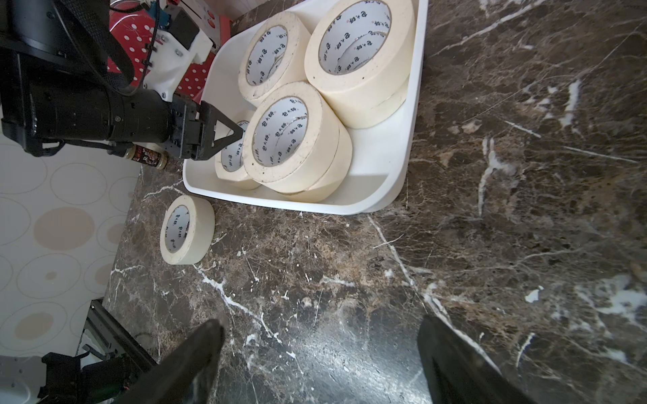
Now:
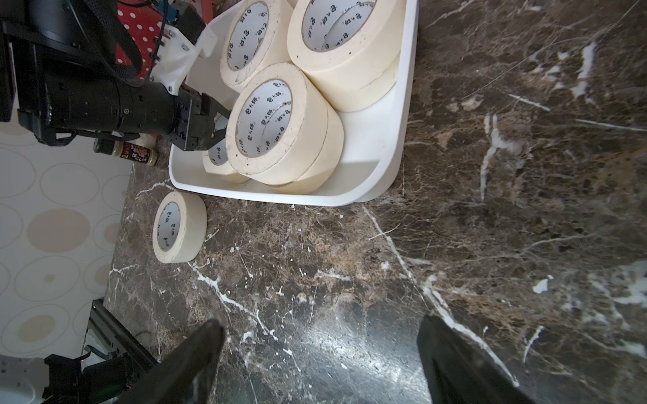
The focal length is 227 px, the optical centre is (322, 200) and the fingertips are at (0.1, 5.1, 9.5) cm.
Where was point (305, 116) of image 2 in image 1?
[320, 132]
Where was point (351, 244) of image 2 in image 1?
[356, 252]
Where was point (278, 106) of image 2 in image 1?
[291, 120]
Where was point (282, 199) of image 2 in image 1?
[291, 206]
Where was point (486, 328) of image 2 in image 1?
[482, 334]
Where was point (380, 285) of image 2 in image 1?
[383, 291]
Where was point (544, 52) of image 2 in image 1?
[536, 85]
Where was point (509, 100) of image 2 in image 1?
[504, 126]
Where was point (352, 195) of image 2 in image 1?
[361, 205]
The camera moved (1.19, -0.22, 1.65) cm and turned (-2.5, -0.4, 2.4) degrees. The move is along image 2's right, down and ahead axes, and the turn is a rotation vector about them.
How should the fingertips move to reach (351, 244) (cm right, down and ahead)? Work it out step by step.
In image 1: (356, 252)
Lens distortion: small
Without the rotation = (356, 252) rotated by (2.5, 0.4, -2.4) degrees = (359, 240)
Disparity in x = 359 - 351 = 8 px, too small to triangulate
Depth by eye ≈ 24.6 cm
Right of the camera ≈ 3.2 cm
Down from the camera ≈ 4.4 cm
Offset = (right, down, depth) - fingertips = (3.2, 4.4, 24.6) - (0.1, 5.1, 9.5) = (3.1, -0.7, 15.1) cm
If I closed now, would that point be between the fingertips? no
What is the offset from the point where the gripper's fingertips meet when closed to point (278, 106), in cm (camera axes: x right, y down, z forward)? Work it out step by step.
In image 1: (291, 120)
Lens distortion: small, but non-square pixels can throw off triangulation
Depth by eye ≈ 27.2 cm
Right of the camera ≈ -5.3 cm
Down from the camera ≈ -10.5 cm
Offset = (right, down, depth) - fingertips = (-5.3, -10.5, 27.2) - (0.1, 5.1, 9.5) = (-5.4, -15.6, 17.7) cm
If I closed now, would that point be between the fingertips? no
